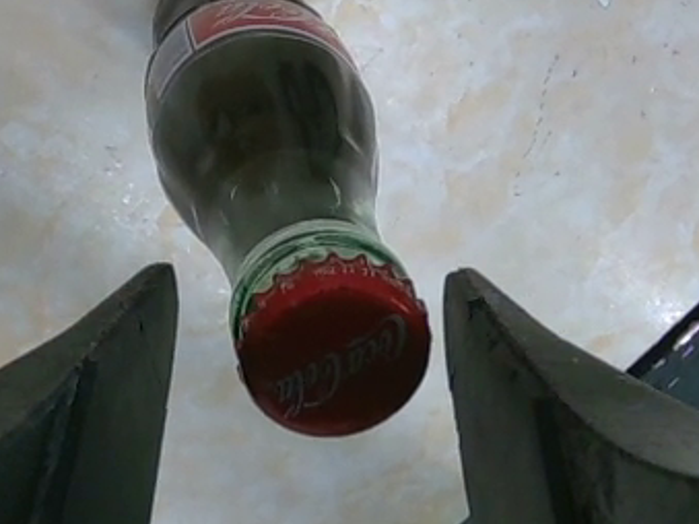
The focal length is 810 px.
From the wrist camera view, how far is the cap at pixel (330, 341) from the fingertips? roughly 0.041 meters
